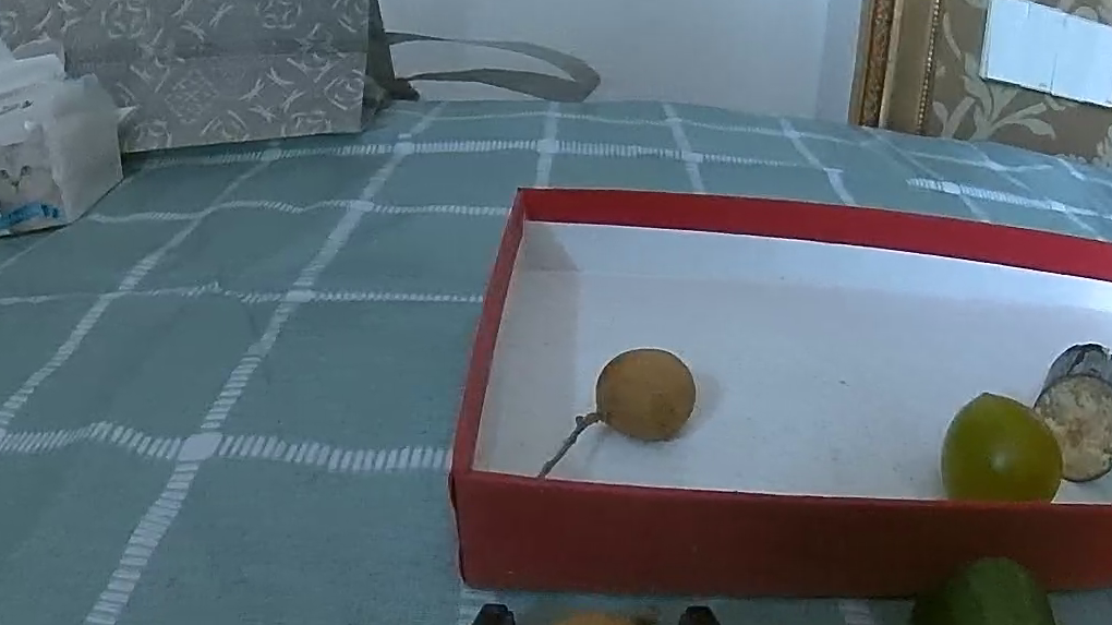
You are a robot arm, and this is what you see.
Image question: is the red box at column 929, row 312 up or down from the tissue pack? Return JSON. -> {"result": "down"}
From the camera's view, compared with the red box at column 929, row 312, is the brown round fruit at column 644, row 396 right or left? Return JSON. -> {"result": "left"}
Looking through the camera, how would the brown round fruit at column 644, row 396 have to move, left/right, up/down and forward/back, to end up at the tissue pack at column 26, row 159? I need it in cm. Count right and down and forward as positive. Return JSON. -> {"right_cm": -32.2, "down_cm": -13.7, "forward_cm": 12.2}
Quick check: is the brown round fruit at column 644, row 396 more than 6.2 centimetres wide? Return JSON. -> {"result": false}
